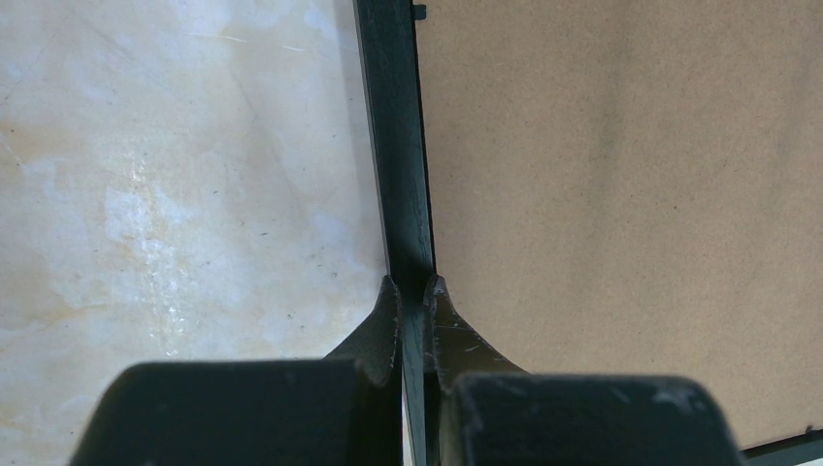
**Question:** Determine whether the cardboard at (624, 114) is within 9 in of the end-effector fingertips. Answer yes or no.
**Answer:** yes

